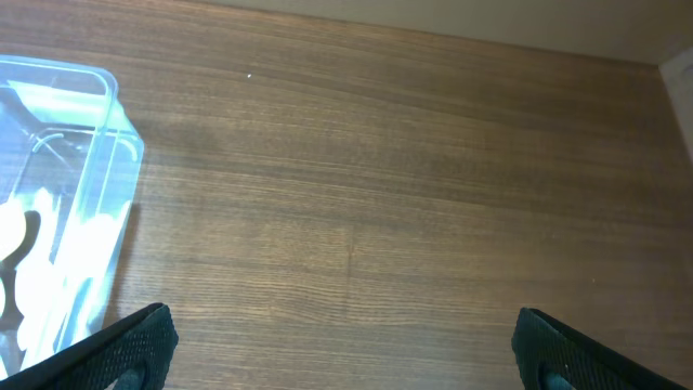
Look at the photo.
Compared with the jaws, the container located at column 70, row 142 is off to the left.
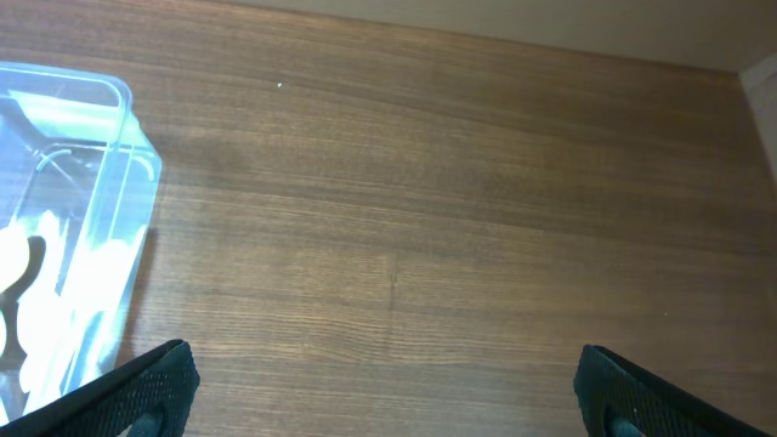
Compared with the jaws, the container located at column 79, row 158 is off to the left.
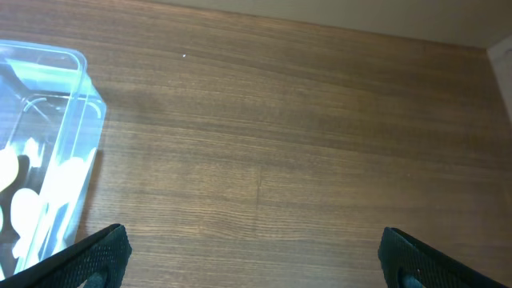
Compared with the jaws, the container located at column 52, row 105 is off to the left.
